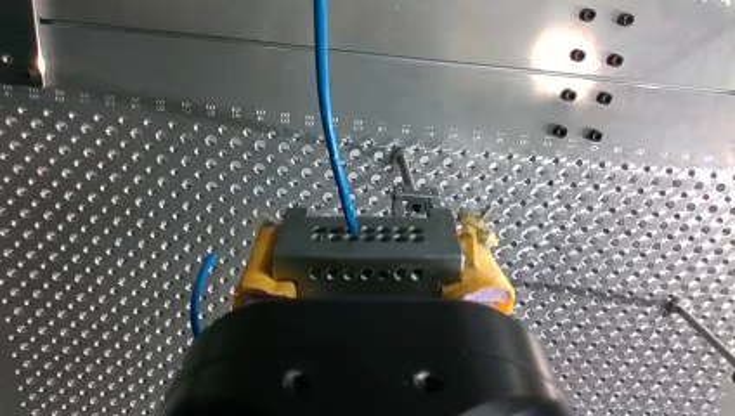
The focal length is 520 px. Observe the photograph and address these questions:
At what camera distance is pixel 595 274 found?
1.590 ft

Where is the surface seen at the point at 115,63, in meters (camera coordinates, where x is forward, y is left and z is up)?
(0.408, 0.196, 0.118)

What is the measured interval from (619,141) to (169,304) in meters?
0.429

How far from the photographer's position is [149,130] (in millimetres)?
428

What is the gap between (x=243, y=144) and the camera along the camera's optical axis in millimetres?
433

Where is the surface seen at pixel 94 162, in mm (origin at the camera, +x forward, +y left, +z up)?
(437, 228, 44)

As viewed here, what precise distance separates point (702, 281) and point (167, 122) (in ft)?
1.649

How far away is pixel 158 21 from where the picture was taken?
39.7cm

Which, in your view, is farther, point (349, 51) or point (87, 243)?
point (87, 243)

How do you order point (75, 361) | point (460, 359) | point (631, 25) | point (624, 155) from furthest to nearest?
point (75, 361) → point (624, 155) → point (631, 25) → point (460, 359)

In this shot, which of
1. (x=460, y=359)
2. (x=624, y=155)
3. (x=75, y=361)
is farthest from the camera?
(x=75, y=361)

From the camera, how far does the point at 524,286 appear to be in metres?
0.488

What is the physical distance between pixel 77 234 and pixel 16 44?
16.2cm

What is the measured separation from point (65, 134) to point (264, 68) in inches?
6.89

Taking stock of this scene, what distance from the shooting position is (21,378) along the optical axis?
517 mm

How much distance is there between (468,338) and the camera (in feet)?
0.269

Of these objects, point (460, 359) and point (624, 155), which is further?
point (624, 155)

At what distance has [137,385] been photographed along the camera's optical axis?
52.3 cm

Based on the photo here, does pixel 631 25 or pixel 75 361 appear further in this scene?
pixel 75 361

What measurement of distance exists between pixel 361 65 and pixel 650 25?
0.743 ft

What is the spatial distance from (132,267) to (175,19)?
8.73 inches

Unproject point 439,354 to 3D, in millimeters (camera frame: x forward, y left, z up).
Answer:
(79, -11, -21)

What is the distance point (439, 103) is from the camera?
424mm
